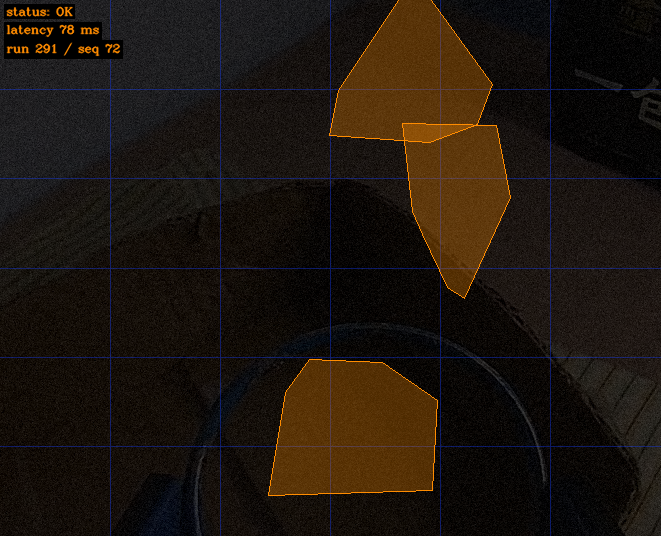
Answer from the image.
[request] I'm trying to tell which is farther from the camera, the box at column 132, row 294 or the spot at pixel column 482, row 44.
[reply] the spot at pixel column 482, row 44
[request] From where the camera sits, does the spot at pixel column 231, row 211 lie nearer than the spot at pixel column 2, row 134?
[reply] yes
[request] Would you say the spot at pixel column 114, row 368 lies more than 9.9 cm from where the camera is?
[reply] yes
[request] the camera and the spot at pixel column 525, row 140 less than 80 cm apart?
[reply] yes
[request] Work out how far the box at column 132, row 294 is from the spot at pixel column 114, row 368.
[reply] roughly 3.3 cm
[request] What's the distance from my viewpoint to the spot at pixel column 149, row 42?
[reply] roughly 39.4 cm
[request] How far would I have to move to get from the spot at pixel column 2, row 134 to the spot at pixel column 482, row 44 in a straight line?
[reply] roughly 35.3 cm
